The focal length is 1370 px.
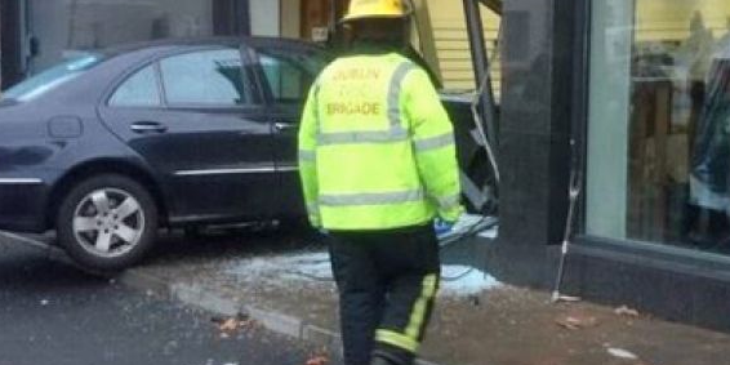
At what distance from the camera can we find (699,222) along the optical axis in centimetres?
794

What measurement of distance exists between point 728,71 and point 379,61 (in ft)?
8.81

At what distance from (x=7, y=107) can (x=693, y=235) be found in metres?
4.56

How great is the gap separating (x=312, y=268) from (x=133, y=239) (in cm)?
126

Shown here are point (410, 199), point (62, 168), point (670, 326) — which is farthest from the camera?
point (62, 168)

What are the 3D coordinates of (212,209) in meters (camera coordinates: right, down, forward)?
(-1.06, 0.19, 9.50)

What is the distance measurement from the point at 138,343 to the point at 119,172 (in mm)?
2023

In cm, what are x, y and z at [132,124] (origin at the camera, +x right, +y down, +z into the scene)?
(-158, -39, 933)

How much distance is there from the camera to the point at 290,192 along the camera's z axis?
9.65 m

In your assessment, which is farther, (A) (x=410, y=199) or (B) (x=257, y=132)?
(B) (x=257, y=132)

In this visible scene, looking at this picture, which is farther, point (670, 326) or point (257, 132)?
point (257, 132)

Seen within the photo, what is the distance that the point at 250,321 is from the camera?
7.99 metres

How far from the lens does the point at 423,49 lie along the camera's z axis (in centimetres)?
1142

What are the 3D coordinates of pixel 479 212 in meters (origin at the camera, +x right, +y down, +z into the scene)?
(0.80, 0.21, 9.63)

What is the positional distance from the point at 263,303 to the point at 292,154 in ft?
5.96

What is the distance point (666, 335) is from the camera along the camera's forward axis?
7.26 meters

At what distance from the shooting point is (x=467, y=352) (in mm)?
6902

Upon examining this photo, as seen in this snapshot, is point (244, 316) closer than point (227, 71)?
Yes

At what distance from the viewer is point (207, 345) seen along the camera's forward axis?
24.7ft

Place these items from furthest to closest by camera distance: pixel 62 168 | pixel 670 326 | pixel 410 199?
pixel 62 168 > pixel 670 326 > pixel 410 199

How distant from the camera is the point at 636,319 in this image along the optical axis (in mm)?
7644

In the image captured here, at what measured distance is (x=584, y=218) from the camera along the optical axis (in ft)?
27.4

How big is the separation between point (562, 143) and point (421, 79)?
8.29ft
